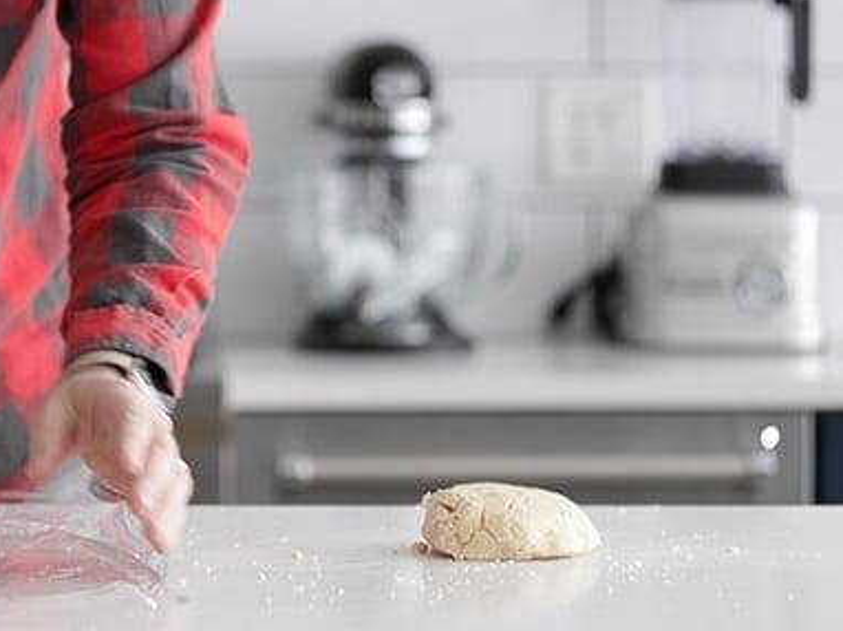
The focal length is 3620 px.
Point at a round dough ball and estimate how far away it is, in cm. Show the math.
Location: (506, 523)
Opposite edges: (424, 517), (596, 530)
Apparent span = √((596 - 424)² + (530 - 517)²) = 172 px
Actual span ≈ 12.3 cm
Depth = focal length · actual span / apparent span = 3620 · 12.3 / 172 = 258.9 cm
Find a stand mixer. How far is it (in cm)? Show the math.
Location: (385, 215)
Opposite edges: (382, 349), (387, 43)
Apparent span = √((387 - 382)² + (349 - 43)²) = 306 px
Actual span ≈ 34.1 cm
Depth = focal length · actual span / apparent span = 3620 · 34.1 / 306 = 403.4 cm
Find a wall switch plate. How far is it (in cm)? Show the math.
Location: (601, 133)
Opposite edges: (541, 137), (656, 129)
Apparent span = √((656 - 541)² + (137 - 129)²) = 115 px
Actual span ≈ 13.4 cm
Depth = focal length · actual span / apparent span = 3620 · 13.4 / 115 = 421.8 cm
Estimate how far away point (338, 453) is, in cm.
374.8
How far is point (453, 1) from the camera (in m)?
4.211
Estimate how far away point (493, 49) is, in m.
4.218
